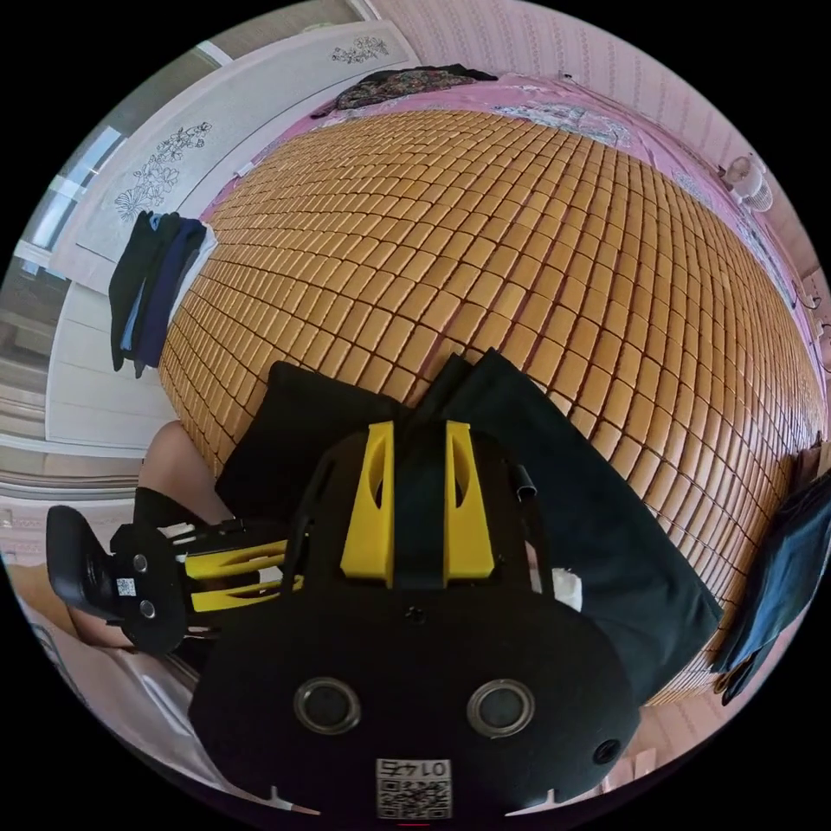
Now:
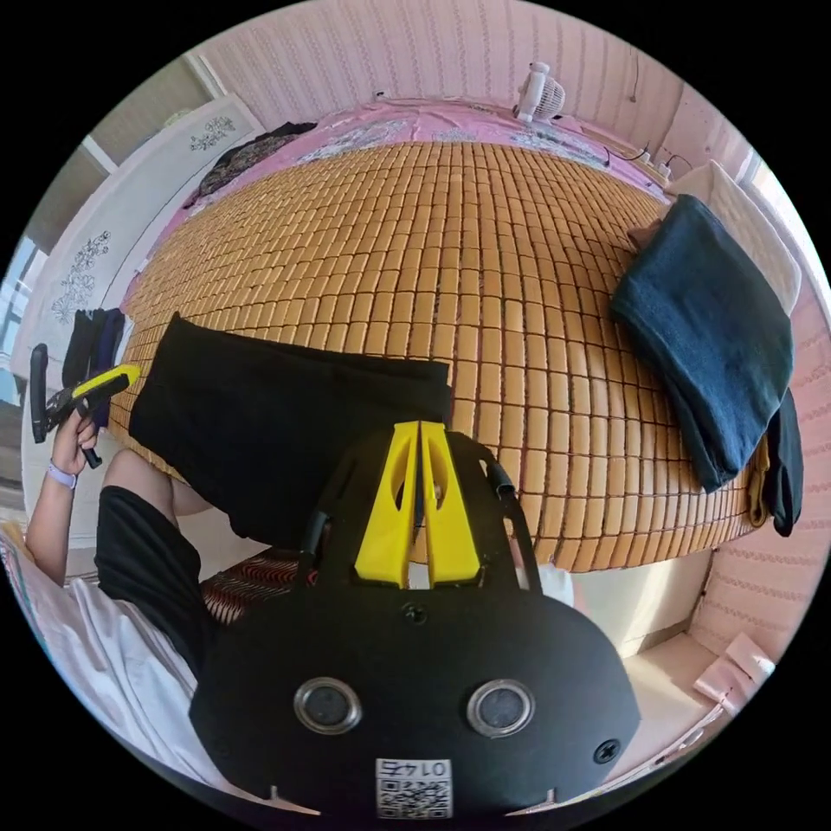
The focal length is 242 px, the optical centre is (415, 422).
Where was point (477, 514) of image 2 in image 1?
on the gripper
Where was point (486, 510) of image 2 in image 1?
on the gripper
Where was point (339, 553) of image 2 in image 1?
on the gripper
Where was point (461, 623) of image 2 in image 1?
on the gripper
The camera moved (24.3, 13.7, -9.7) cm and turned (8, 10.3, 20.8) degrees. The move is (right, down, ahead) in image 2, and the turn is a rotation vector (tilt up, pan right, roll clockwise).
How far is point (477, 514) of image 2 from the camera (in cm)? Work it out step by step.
Same point in image 1: it moves with the camera, so can't triangulate
Estimated depth ≈ 7.3 cm
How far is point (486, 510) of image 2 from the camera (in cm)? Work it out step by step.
Same point in image 1: it moves with the camera, so can't triangulate
Estimated depth ≈ 7.4 cm
